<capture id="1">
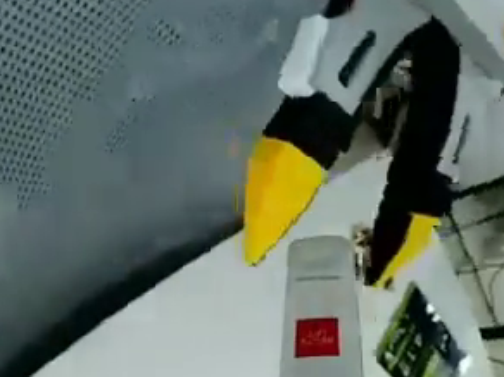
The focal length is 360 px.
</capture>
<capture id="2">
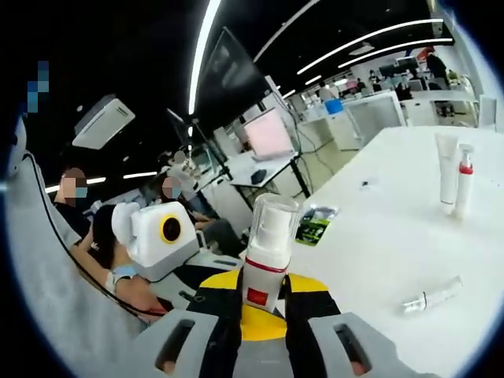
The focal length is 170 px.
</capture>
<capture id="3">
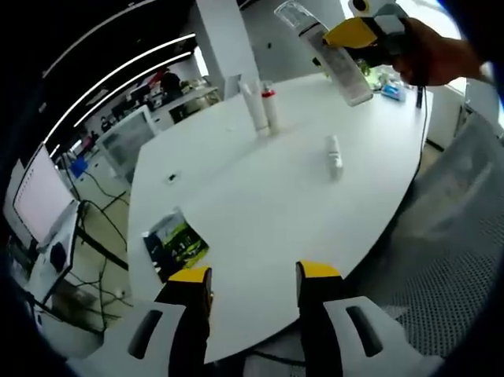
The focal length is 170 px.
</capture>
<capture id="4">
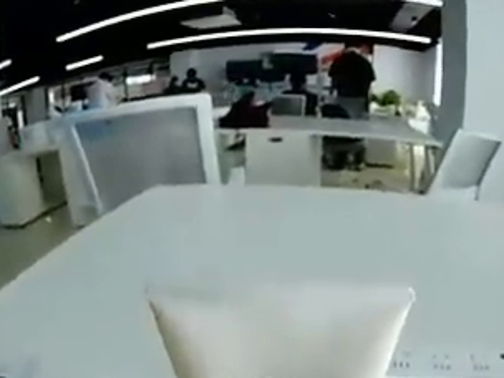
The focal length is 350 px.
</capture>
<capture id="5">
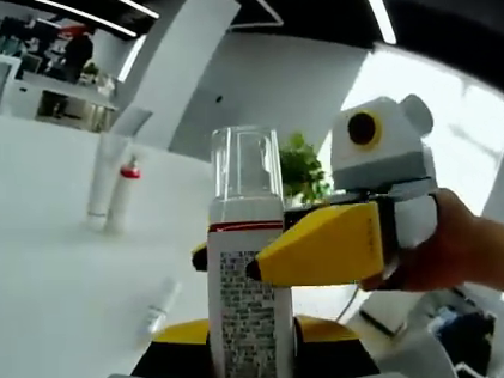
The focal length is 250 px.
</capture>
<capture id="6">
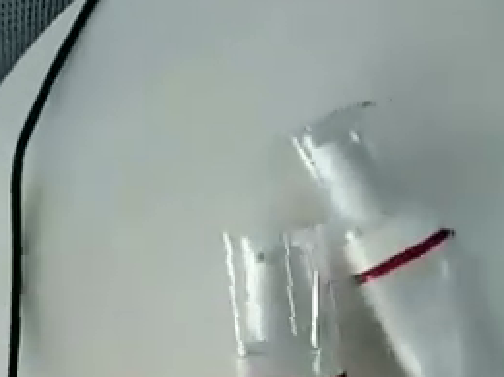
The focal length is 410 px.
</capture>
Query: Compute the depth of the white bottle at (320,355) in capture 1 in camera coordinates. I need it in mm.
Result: 107
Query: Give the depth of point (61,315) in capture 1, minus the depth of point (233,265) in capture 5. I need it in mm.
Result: 133
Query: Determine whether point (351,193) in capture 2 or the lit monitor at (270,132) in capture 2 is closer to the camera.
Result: point (351,193) in capture 2
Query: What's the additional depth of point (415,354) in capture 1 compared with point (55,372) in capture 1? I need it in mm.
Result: 147
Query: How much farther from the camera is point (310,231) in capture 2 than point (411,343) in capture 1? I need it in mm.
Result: 118
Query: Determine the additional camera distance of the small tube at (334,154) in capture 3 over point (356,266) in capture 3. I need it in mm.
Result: 126
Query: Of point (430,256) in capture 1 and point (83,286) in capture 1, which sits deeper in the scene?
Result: point (430,256) in capture 1
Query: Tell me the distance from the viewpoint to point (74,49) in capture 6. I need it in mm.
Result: 145
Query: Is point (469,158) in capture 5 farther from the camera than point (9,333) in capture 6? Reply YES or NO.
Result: YES
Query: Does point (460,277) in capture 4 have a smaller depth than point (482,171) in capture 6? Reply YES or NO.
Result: NO
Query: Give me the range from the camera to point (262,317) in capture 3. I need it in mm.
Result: 167
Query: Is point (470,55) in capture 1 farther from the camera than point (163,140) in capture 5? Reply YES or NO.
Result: NO
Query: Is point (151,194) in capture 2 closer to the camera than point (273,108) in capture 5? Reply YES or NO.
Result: NO
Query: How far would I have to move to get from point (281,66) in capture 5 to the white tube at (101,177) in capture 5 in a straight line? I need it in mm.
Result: 3080
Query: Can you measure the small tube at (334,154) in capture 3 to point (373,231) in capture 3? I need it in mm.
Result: 170
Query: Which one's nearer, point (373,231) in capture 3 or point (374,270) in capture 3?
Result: point (374,270) in capture 3
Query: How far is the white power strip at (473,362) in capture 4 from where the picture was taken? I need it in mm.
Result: 259
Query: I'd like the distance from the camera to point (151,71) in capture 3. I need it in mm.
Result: 3711
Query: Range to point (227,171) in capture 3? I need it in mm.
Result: 404
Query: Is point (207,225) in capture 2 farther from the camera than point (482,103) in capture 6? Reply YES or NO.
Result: YES
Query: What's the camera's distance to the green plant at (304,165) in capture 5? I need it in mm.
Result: 1142
